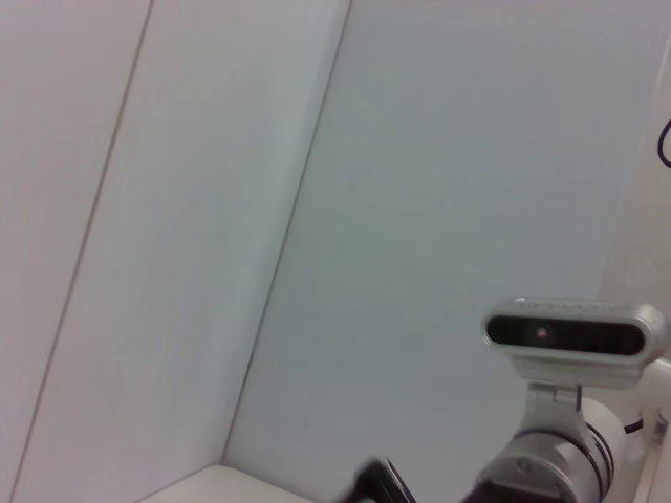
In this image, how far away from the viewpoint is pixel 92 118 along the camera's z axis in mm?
457

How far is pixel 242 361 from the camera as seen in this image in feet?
2.747

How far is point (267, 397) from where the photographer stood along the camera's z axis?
32.29 inches

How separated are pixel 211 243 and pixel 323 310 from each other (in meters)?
0.194

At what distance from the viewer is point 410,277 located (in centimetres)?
77.3

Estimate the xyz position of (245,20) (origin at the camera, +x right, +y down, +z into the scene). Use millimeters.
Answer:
(-78, -221, 608)

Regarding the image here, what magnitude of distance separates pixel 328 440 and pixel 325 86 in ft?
1.475

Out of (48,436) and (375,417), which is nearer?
(48,436)

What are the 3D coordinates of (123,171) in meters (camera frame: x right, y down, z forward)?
(-0.162, -0.065, 0.506)

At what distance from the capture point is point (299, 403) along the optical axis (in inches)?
31.83

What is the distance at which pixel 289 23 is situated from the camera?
69.3 centimetres

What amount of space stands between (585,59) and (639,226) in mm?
845

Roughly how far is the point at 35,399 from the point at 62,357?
3.6 cm

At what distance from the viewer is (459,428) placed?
2.457 ft

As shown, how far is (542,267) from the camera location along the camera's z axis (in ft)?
2.394

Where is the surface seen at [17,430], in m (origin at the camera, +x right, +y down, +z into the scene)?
(-0.230, 0.131, 0.478)

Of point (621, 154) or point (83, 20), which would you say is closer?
point (83, 20)

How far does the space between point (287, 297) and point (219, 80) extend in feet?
1.024

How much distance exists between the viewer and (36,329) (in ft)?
1.529

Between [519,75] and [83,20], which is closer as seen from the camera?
[83,20]

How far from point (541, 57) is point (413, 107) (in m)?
0.153
